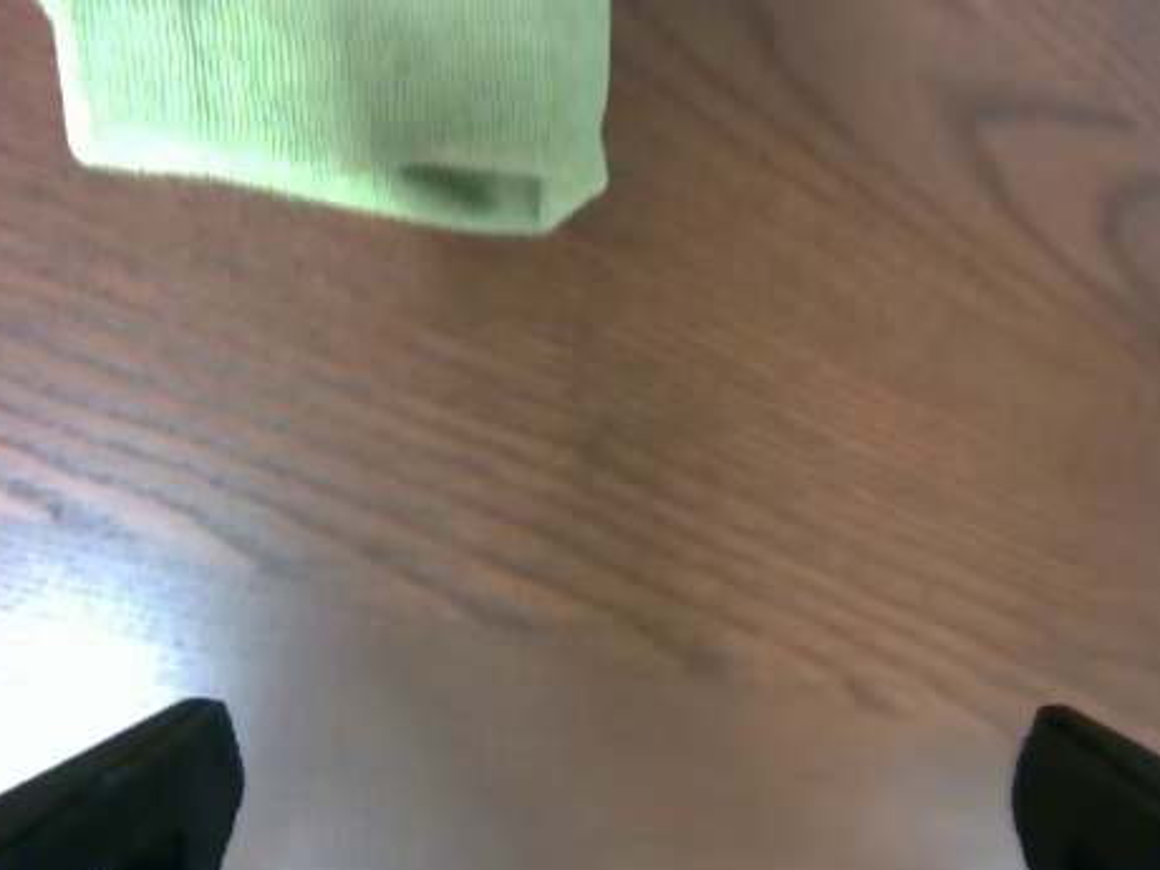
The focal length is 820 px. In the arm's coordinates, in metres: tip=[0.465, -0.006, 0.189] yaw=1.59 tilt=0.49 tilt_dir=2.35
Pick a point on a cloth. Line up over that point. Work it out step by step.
Cloth: at (402, 109)
Going straight down, the gripper lands at: (401, 484)
Gap right in the picture ≈ -0.005 m
Gap up in the picture ≈ 0.108 m
Picture right, in the arm's axes = (cos(yaw), sin(yaw)) = (cos(1.59), sin(1.59)) = (-0.019, 1.000)
Picture up, in the arm's axes = (-sin(yaw), cos(yaw)) = (-1.000, -0.019)
Move = gap right × picture right + gap up × picture up = -0.005 × (-0.019, 1.000) + 0.108 × (-1.000, -0.019) = (-0.108, -0.007) m
New position = tip + move = (0.465, -0.006) + (-0.108, -0.007) = (0.357, -0.013) m
Length of the move = √((-0.108)² + (-0.007)²) = 0.108 m
Lined up to begin with (within 0.02 m)? 0.108 ≥ 0.02, so no
